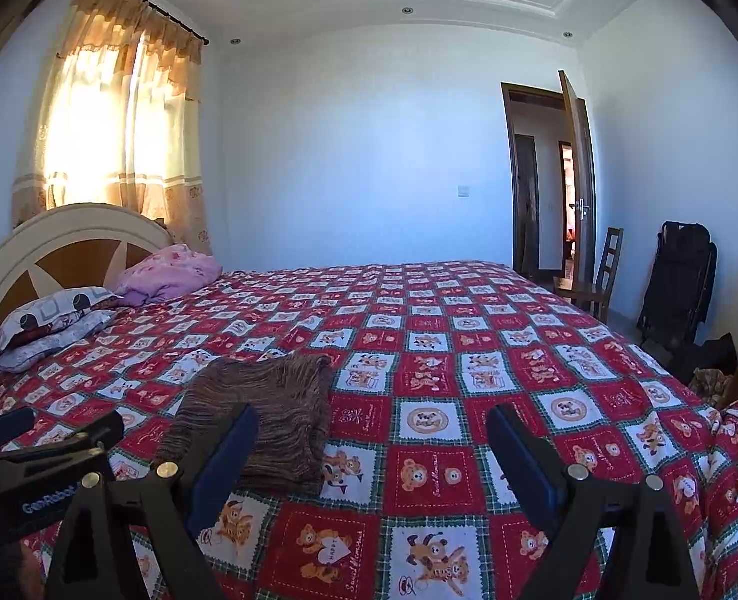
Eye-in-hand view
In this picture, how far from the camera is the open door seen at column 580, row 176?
169 centimeters

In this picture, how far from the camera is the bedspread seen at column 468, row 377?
43 centimeters

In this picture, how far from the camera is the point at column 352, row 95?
211 centimeters

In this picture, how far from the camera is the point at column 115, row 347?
62 centimeters

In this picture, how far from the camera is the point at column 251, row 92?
214 centimeters

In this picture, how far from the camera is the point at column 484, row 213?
226 centimeters

